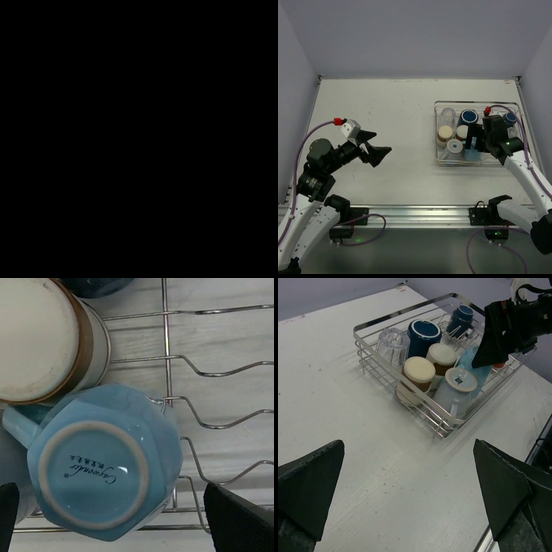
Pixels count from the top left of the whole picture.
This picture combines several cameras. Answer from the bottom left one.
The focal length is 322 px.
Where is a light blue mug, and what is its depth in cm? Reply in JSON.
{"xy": [101, 457], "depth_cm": 13.0}
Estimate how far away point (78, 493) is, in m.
0.13
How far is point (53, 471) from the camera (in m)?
0.14
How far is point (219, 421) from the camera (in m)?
0.26
